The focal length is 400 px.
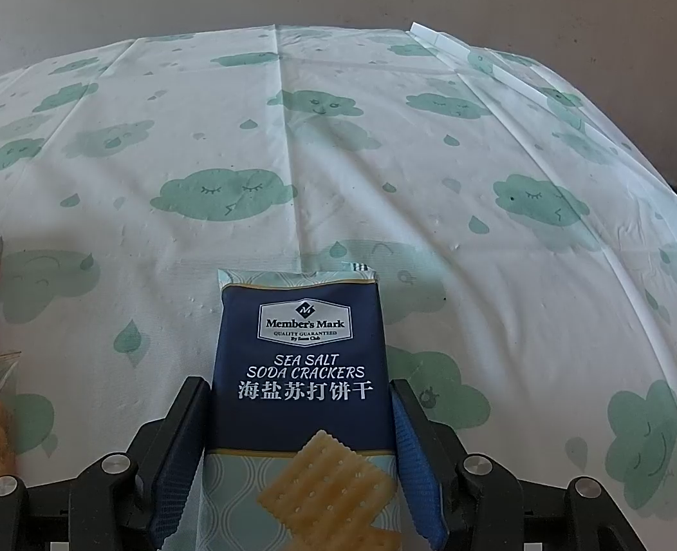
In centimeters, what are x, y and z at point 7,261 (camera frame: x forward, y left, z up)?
(14.9, 16.6, 0.8)

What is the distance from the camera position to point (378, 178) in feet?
0.69

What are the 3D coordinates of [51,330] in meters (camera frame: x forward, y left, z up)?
(0.129, 0.116, -0.022)

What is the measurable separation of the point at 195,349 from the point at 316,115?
0.606 feet

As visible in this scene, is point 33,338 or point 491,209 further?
point 491,209

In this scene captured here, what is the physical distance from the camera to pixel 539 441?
0.12 metres

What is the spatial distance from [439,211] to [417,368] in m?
0.09

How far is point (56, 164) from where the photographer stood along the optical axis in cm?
20.5

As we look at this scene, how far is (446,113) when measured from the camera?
0.28 meters

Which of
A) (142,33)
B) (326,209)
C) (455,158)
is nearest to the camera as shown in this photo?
(326,209)

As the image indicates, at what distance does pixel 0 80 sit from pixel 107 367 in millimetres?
531

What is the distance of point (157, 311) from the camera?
0.467ft

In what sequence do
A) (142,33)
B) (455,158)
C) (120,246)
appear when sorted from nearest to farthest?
(120,246) < (455,158) < (142,33)

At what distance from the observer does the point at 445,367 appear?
0.14 meters

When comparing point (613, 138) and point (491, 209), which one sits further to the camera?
point (613, 138)

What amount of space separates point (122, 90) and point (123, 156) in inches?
4.86

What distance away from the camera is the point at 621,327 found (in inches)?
6.33

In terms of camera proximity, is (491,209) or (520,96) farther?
(520,96)

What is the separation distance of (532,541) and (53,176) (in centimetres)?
28.3

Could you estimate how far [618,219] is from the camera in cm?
22.1

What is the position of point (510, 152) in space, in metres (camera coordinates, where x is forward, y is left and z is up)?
(0.253, -0.123, 0.086)

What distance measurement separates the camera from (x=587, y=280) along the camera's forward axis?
179 millimetres

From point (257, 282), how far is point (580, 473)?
140 millimetres
